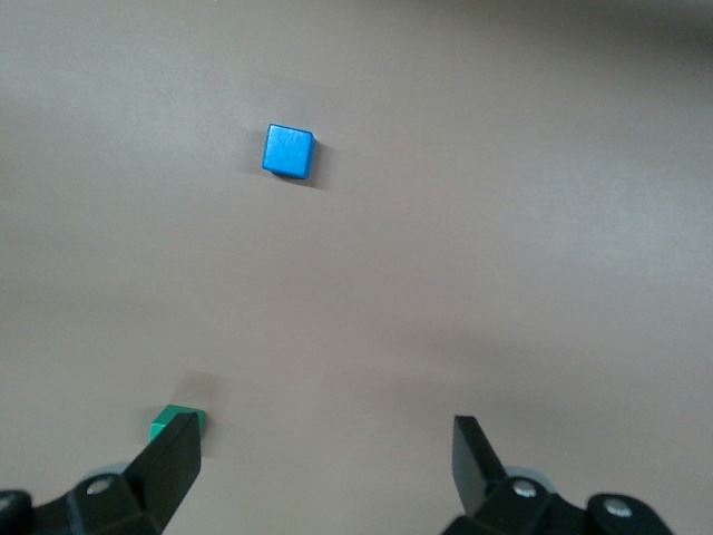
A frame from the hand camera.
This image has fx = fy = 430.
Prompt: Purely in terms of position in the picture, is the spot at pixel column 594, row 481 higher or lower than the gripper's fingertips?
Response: lower

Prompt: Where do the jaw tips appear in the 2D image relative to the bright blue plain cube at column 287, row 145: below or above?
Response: below

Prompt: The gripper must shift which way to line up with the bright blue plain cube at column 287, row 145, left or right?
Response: left

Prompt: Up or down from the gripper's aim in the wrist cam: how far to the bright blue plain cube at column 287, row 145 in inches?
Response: up 6.3 inches

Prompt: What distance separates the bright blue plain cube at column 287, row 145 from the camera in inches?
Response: 19.1 inches

